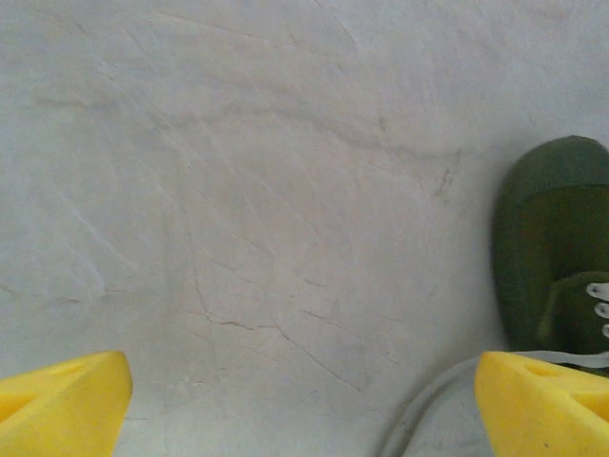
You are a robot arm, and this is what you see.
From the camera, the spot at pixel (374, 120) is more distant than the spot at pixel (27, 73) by 3 inches.
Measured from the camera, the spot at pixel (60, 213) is 6 inches away.
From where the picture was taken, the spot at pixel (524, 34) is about 12 inches away.
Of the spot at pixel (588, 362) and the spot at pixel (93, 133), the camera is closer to the spot at pixel (93, 133).
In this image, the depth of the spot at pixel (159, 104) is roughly 7 inches.
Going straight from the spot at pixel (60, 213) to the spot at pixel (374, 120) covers 7 inches.
